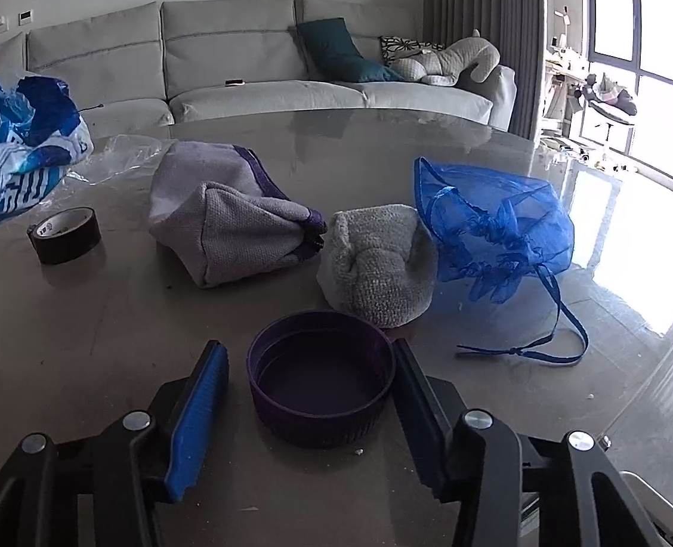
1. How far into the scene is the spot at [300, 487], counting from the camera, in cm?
9.4 centimeters.
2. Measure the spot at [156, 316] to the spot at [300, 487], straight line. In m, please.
Best guess: 0.105 meters.
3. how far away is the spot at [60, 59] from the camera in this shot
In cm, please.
Approximately 119.3 centimeters.
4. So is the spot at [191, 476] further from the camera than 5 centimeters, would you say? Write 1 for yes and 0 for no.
1
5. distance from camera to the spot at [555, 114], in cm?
It's about 297.0 centimeters away.
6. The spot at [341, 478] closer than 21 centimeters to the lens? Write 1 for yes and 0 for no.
1
